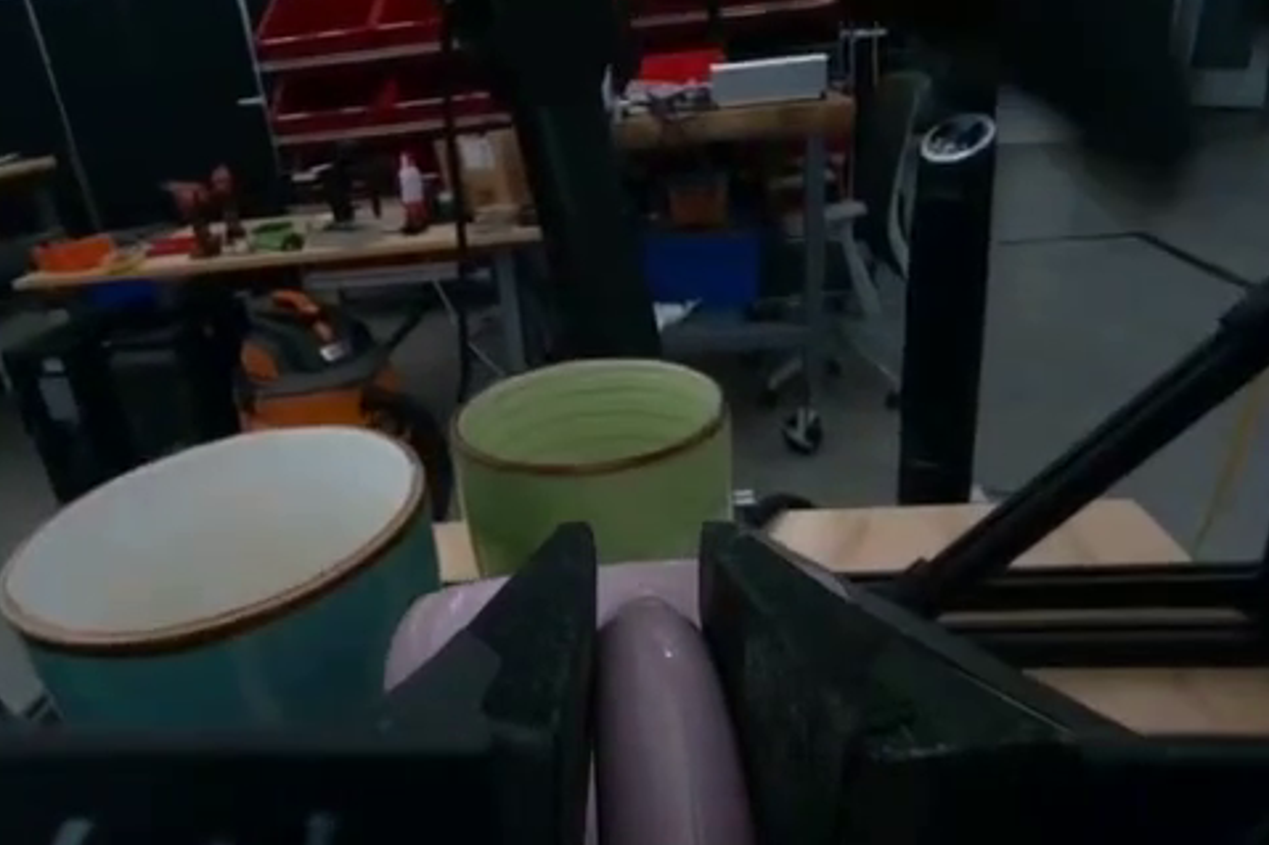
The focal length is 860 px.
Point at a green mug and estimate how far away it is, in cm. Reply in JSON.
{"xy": [589, 441], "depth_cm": 26.6}
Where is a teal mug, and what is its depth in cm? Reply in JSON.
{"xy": [207, 594], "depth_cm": 17.0}
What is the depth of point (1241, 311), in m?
0.412
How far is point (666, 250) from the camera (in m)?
2.736
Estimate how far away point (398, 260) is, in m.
2.575
